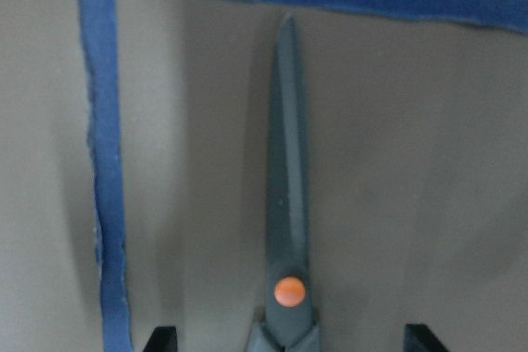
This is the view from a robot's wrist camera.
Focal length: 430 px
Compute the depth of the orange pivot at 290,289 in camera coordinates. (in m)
I'd say 0.141 m.

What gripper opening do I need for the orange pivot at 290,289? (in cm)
Around 1.0 cm, I'd say.

